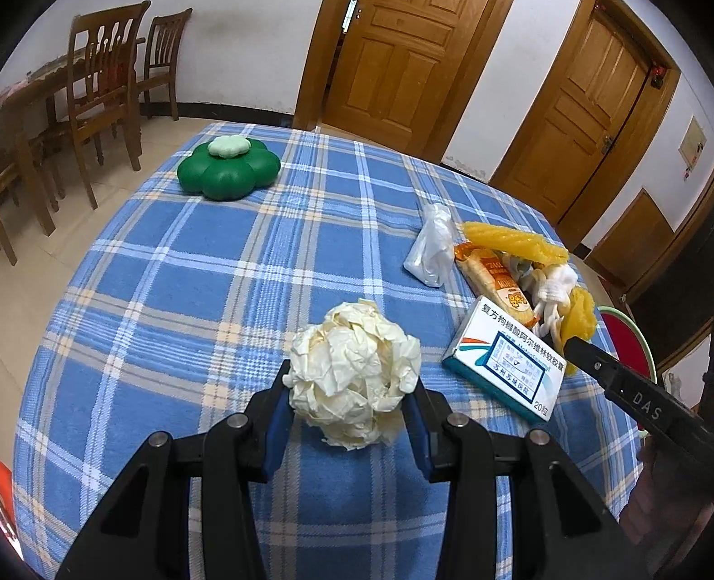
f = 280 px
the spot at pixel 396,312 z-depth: 18.3 cm
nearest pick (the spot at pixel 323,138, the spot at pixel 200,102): the spot at pixel 323,138
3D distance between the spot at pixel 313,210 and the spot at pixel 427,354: 14.7 cm
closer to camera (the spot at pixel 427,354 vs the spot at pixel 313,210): the spot at pixel 427,354
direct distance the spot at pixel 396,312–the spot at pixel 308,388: 10.4 cm
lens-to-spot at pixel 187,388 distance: 11.7 cm
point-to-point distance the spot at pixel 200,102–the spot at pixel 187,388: 220.6 cm
